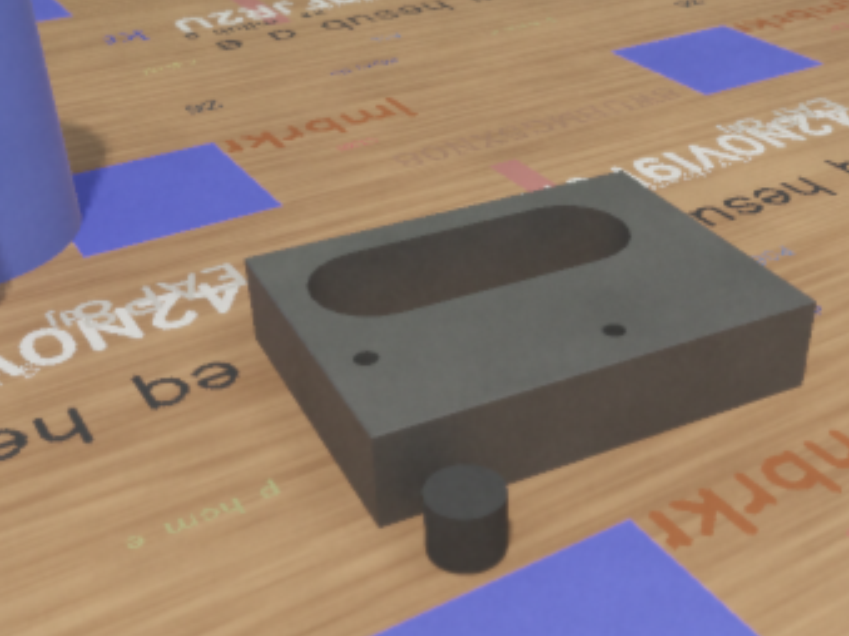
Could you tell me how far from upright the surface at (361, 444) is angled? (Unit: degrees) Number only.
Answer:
1
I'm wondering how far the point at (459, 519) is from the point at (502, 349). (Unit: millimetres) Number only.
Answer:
55
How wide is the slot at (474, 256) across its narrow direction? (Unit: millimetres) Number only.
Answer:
38
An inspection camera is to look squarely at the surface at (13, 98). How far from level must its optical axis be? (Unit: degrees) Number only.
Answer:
0
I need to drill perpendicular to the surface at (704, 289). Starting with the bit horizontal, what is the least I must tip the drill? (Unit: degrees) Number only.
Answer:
90
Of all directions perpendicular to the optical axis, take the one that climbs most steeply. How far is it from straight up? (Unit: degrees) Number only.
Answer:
31
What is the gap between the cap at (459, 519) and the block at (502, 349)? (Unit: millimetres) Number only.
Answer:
6
